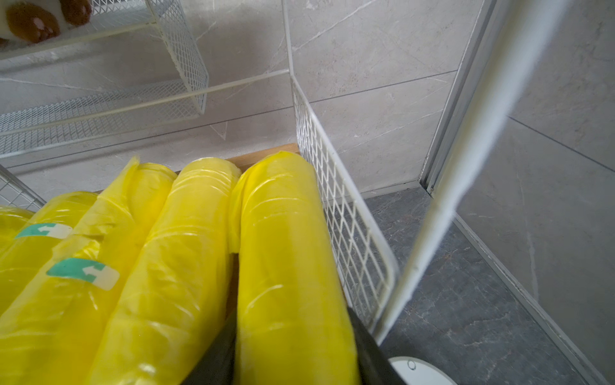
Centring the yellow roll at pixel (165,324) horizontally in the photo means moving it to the right.
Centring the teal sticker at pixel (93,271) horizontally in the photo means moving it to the right.
